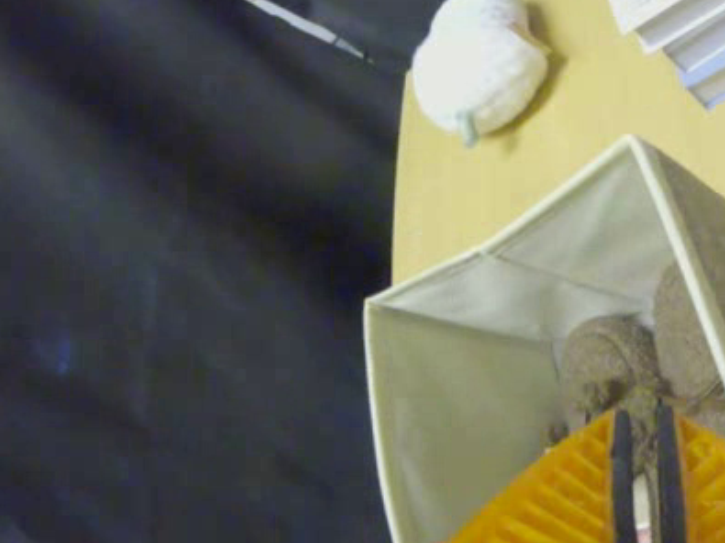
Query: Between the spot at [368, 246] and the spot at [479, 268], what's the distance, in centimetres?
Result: 49.9 cm.
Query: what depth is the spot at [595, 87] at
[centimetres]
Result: 50.1 cm.
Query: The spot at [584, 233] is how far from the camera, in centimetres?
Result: 29.5 cm.
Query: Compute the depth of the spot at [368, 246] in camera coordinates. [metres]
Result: 0.827 m.
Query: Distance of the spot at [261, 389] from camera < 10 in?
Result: No.
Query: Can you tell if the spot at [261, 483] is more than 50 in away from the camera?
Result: No.
